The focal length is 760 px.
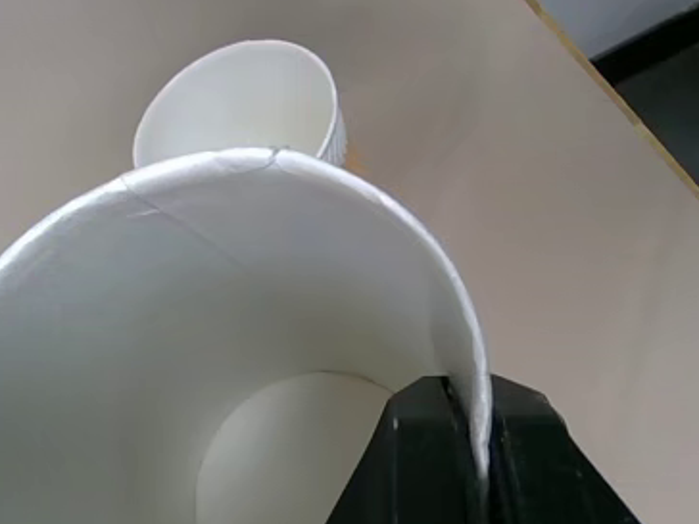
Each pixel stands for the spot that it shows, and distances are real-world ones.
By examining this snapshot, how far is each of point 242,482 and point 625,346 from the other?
162 mm

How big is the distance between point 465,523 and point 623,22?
99.6 cm

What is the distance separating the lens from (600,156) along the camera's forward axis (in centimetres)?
29.4

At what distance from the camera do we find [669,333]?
0.254 m

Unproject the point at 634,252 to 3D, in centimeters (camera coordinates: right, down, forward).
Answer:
(10.3, -0.3, 27.2)

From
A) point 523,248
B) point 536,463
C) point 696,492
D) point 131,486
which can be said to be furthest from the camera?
point 523,248

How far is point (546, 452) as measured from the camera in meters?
0.069

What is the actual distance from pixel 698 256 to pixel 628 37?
2.604 feet

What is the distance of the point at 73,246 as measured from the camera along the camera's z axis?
86 millimetres

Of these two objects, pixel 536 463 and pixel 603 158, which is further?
pixel 603 158

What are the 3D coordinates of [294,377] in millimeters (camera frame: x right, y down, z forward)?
(-11, 23, 148)

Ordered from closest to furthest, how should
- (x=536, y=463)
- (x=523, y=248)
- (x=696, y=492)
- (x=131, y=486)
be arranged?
(x=536, y=463), (x=131, y=486), (x=696, y=492), (x=523, y=248)

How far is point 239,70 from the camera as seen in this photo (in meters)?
0.258

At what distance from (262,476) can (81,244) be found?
0.072 meters

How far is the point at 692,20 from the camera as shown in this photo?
994 millimetres

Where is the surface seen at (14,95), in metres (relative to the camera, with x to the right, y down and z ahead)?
(-0.174, -0.086, 0.407)

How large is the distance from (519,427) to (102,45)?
383 millimetres

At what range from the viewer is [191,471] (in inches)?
5.60

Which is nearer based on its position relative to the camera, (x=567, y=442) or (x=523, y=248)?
(x=567, y=442)

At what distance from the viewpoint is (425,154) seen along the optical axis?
318 mm

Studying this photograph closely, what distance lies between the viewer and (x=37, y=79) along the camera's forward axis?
1.335 feet
